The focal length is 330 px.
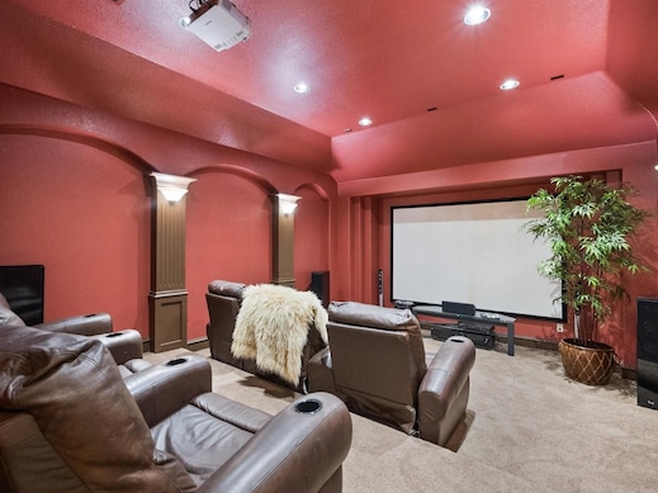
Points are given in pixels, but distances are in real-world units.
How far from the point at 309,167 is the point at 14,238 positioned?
158 inches

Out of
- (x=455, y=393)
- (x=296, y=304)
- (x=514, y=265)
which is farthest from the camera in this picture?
(x=514, y=265)

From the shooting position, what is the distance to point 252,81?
3472mm

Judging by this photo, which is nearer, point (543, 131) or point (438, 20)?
point (438, 20)

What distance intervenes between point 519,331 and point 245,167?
467 centimetres

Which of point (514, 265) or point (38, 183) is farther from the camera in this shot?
point (514, 265)

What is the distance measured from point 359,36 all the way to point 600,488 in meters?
3.46

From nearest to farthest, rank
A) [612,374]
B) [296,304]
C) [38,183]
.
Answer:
[296,304]
[38,183]
[612,374]

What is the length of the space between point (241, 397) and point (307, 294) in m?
1.04

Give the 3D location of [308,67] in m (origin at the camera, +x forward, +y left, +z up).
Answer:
(3.18, 0.20, 1.70)

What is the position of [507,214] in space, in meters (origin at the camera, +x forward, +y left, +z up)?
(4.92, -2.64, 0.46)

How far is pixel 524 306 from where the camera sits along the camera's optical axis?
476 centimetres

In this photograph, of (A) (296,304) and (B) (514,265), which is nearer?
(A) (296,304)

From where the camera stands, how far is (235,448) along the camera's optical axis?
4.51 feet

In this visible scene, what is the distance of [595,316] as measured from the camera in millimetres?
3747

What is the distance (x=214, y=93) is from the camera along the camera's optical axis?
145 inches

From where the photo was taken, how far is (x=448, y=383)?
2.10 metres

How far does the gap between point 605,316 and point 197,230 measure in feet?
16.5

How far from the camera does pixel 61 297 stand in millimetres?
3256

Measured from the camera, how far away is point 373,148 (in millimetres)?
5203

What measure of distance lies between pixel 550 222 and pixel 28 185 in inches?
211

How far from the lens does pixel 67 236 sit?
130 inches

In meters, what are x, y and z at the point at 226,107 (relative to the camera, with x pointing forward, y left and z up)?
(3.90, 1.21, 1.64)
